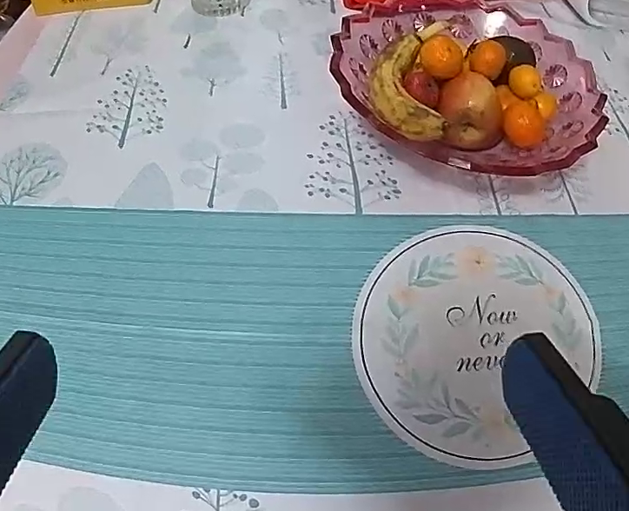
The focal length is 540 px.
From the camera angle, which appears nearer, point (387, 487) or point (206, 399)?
point (387, 487)

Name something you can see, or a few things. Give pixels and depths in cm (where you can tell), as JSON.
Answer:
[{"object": "red-yellow apple", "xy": [473, 110], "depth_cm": 44.6}, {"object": "dark avocado", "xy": [512, 49], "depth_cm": 48.7}, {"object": "pink glass fruit bowl", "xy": [581, 84]}, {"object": "spotted banana", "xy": [394, 97], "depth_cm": 43.8}]

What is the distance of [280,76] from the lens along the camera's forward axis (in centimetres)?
55.1

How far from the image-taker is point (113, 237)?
43.3cm

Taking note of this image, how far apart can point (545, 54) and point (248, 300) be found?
15.96 inches

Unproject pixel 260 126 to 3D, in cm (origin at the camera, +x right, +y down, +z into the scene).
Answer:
(-5.3, -12.5, 50.9)

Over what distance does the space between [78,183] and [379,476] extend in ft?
1.194

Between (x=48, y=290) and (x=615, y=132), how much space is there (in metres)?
0.593

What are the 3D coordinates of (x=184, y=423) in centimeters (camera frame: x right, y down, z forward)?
(-8.8, 11.9, 35.3)

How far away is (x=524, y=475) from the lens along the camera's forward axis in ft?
1.099

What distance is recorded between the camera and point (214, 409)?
1.180 feet

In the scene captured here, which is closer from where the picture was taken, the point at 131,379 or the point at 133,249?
the point at 131,379

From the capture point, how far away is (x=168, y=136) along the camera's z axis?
1.640ft

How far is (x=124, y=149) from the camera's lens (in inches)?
19.24

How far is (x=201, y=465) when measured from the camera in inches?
13.27

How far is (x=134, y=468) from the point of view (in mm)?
332

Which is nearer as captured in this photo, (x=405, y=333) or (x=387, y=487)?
(x=387, y=487)

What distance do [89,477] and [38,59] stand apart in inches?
19.87
